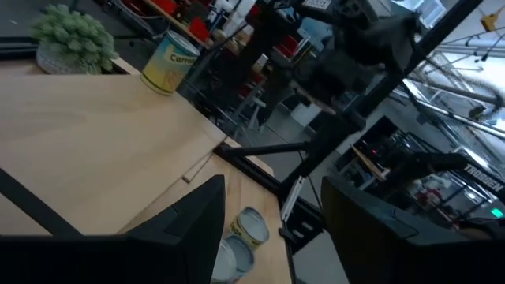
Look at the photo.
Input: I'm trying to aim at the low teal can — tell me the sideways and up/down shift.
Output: Correction is 14.4 centimetres to the left and 5.1 centimetres up.
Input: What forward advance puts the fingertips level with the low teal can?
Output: Looks like 36.4 centimetres.
